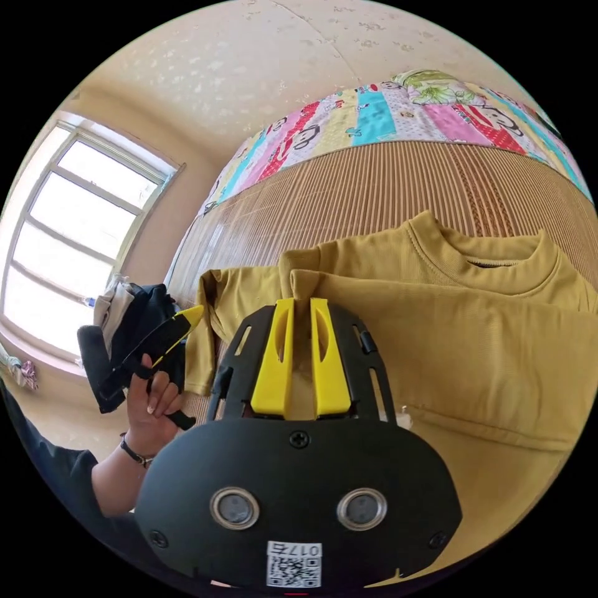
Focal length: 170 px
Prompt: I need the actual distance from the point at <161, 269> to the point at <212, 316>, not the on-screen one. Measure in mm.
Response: ~1092 mm

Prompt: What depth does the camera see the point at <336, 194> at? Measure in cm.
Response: Its depth is about 26.3 cm.

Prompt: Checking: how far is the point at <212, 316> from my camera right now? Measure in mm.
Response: It's roughly 309 mm from the lens.

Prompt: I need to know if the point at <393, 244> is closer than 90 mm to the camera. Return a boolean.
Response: false

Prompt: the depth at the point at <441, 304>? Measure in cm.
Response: About 12.6 cm.

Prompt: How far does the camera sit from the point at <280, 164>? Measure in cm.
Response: 42.6 cm or so.

